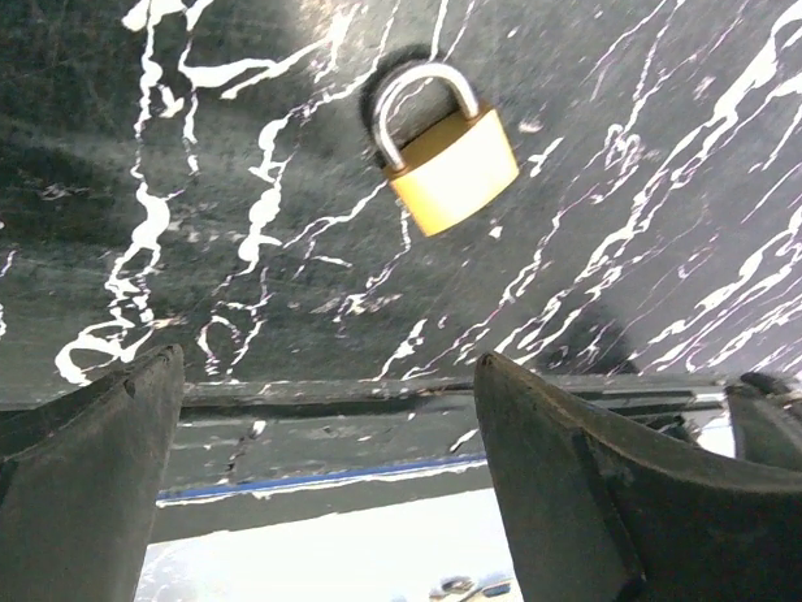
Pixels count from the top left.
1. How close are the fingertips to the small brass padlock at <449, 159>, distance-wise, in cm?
7 cm
